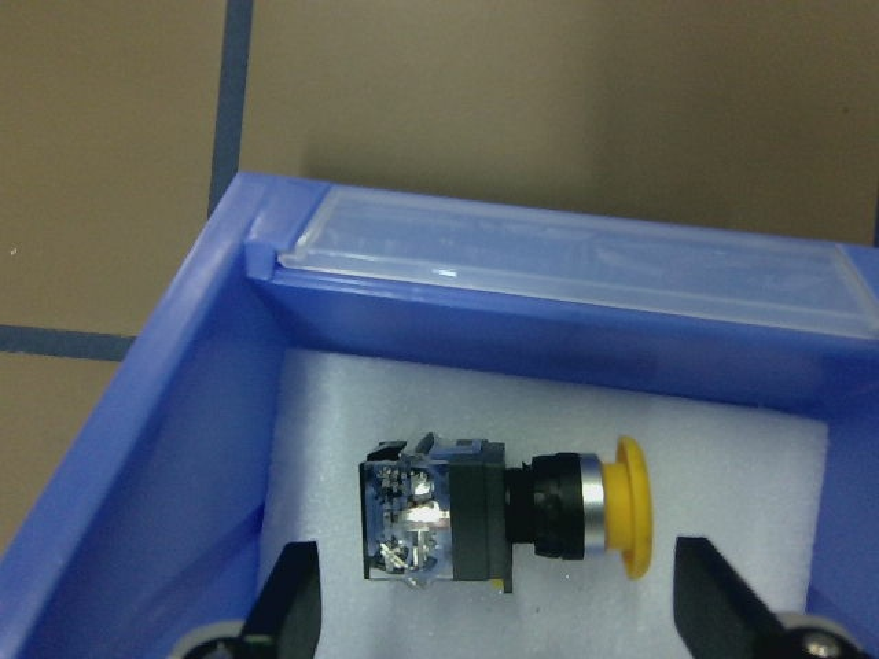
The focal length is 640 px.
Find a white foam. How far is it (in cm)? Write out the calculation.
Position in the image: (736, 472)
Opposite edges: (268, 498), (810, 562)
Apparent size = sqrt((810 - 268)^2 + (562 - 498)^2) = 546 px
Real size ≈ 17.2 cm
Distance from the camera = focal length * real size / apparent size = 640 * 17.2 / 546 = 20.2 cm
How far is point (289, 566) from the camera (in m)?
0.135
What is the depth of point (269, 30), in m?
0.231
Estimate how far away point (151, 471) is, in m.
0.134
